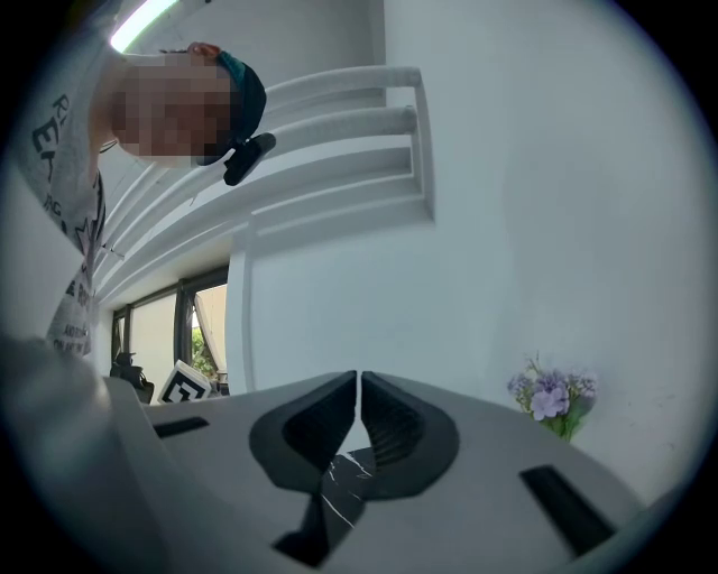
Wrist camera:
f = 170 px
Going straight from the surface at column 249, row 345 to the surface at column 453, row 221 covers 1005 mm.
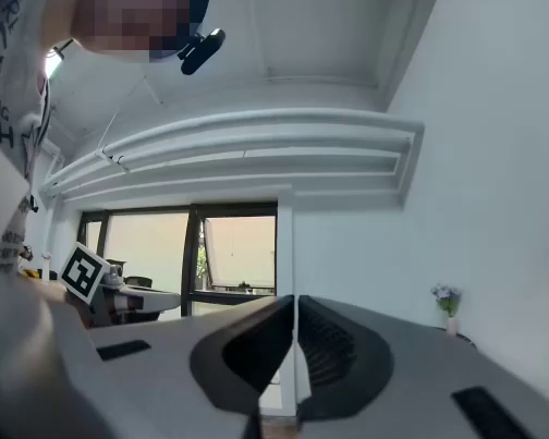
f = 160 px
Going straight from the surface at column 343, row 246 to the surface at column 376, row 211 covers 415 mm.
